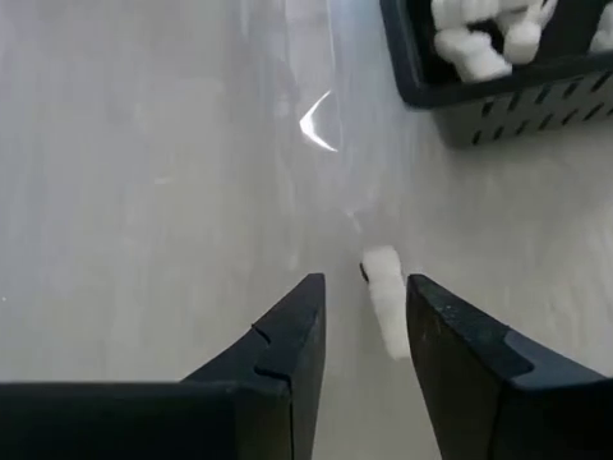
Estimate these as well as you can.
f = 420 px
* **wrist image vertical delta from the gripper's centerline to the black basket at column 584, row 87:** 5.3 cm up
* **forward reach from the gripper tips to the black basket at column 584, row 87:** 1.0 cm
* **required lateral move for the black basket at column 584, row 87:** right
